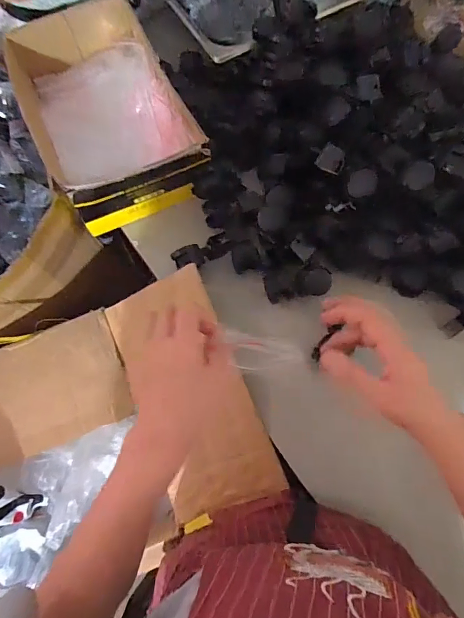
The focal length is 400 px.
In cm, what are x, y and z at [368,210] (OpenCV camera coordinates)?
(18.1, -13.1, 52.8)

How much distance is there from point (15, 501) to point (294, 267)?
48.3 centimetres

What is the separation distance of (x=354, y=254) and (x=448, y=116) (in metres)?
0.209

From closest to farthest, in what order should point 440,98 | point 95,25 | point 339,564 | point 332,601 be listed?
point 332,601
point 339,564
point 440,98
point 95,25

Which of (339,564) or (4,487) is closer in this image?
(339,564)

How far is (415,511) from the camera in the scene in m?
0.467

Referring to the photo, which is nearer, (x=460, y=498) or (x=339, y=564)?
(x=339, y=564)

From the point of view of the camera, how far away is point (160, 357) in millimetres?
358

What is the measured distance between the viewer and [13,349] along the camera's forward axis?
1.966 feet

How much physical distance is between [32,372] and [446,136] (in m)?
0.653

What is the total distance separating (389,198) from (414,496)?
14.59 inches

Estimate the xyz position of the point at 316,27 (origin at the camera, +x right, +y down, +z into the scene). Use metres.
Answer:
(0.126, -0.419, 0.595)

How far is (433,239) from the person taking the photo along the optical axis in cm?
52.5

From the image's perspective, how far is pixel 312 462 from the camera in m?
0.500

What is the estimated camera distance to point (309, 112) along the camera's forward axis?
551 millimetres

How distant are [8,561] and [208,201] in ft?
1.956

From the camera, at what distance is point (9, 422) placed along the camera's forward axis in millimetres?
580

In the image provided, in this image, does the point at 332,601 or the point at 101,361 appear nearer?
the point at 332,601

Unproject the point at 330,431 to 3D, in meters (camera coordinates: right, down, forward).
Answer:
(0.123, 0.153, 0.495)

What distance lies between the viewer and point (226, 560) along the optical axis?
29.2 cm

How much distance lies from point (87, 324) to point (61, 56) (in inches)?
18.63

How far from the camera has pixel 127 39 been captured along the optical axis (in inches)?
28.06

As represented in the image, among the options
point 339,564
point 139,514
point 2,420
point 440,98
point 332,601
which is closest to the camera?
point 332,601
